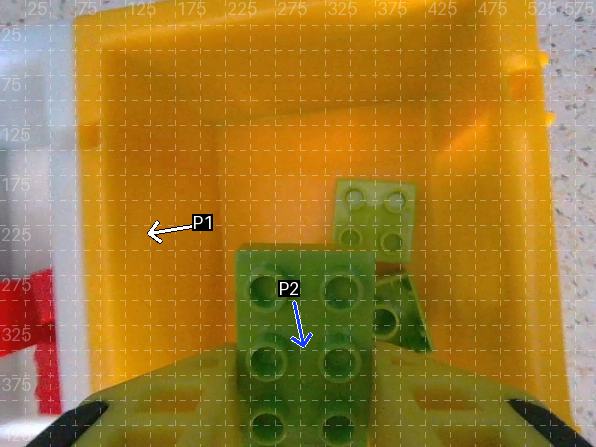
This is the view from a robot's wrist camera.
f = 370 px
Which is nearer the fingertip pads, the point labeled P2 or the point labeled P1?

the point labeled P2

